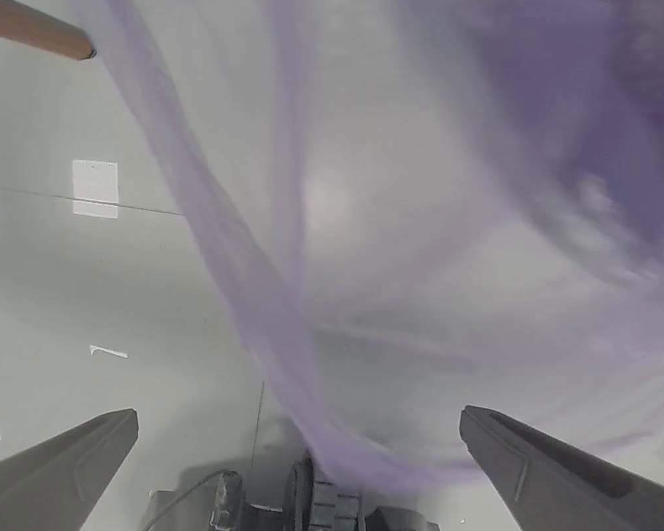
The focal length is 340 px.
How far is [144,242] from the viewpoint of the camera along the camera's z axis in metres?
0.313

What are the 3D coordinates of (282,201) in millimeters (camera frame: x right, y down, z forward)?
(-45, -58, 307)

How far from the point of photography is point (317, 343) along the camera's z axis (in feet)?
1.225

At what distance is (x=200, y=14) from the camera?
233 mm

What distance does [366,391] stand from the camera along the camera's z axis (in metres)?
0.408

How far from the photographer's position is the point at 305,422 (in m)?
0.418

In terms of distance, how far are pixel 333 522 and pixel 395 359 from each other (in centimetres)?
20.0

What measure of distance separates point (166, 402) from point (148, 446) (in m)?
0.113

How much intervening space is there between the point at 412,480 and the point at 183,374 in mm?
381

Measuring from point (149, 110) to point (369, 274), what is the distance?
0.261 metres

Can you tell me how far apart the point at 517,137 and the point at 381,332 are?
23.6 cm

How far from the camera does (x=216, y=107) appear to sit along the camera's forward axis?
26.8 cm

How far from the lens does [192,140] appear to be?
0.909 ft

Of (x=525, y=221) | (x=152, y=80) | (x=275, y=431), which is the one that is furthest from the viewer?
(x=275, y=431)

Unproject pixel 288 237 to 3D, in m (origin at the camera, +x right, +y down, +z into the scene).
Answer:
(-0.041, -0.026, 0.321)

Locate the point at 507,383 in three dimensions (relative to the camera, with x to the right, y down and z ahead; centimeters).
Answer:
(23.5, 15.6, 42.2)

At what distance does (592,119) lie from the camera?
0.856 feet

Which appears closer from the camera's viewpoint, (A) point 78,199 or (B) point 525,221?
(A) point 78,199

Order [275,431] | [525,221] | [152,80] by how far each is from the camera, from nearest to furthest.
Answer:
[152,80], [525,221], [275,431]

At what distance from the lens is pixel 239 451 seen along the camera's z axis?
1.459 feet

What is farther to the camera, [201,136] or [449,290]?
[449,290]

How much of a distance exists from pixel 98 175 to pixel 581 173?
1.530ft

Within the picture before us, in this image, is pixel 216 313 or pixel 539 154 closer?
pixel 539 154
